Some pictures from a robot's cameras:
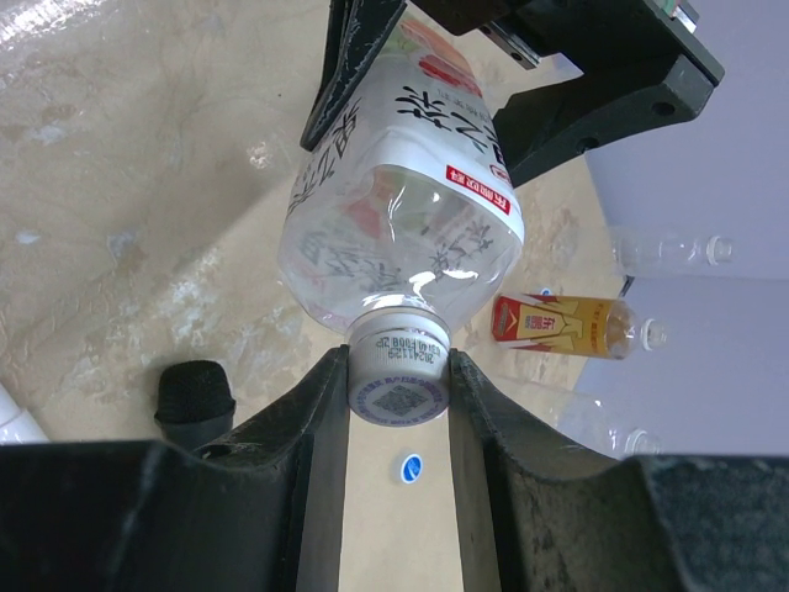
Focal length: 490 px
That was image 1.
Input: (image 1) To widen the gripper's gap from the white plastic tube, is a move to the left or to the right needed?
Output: Right
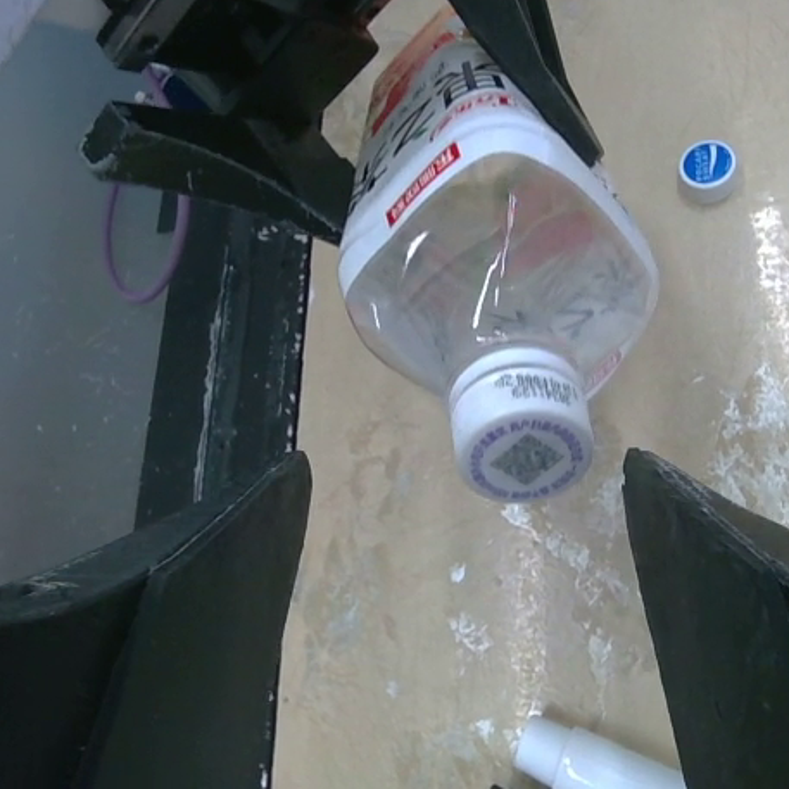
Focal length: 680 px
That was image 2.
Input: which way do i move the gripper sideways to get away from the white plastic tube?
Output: Left
